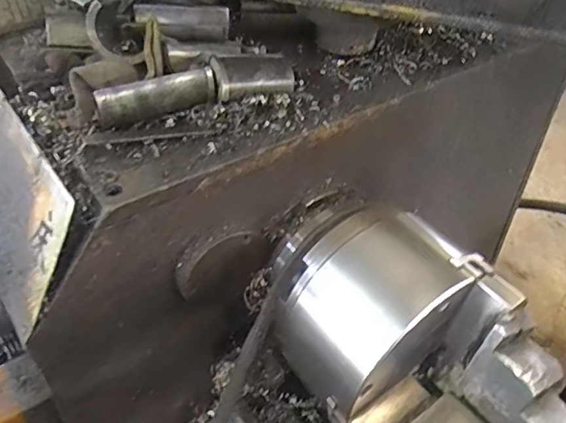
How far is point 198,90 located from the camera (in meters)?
0.490

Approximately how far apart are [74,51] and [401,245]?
0.385 meters

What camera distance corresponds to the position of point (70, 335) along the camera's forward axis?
471 mm

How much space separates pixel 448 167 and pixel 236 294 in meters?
0.353

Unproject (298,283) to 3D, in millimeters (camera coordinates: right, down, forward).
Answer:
(15, 67, 479)

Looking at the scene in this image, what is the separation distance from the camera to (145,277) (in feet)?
1.569

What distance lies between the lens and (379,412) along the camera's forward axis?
0.441 meters

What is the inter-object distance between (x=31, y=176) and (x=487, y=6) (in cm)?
41.4

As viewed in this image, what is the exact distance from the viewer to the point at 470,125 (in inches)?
26.46

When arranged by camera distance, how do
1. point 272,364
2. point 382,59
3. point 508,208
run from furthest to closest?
point 508,208 > point 272,364 > point 382,59

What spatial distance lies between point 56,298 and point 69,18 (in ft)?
1.064

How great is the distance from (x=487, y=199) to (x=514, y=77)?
22.4 centimetres

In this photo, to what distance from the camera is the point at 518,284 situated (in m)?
1.791

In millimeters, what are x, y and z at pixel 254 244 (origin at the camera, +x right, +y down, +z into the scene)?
(-28, 33, 512)

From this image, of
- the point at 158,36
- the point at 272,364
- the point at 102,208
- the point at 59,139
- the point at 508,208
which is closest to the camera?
the point at 102,208

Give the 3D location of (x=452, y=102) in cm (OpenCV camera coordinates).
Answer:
(20.4, -13.1, 61.8)

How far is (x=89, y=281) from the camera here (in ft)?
1.448

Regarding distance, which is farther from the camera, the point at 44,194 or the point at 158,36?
the point at 158,36

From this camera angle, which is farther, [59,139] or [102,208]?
[59,139]

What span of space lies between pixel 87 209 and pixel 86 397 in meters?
0.221

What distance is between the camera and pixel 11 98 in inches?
19.96

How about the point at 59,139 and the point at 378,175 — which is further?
the point at 378,175

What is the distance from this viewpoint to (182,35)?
0.539 metres
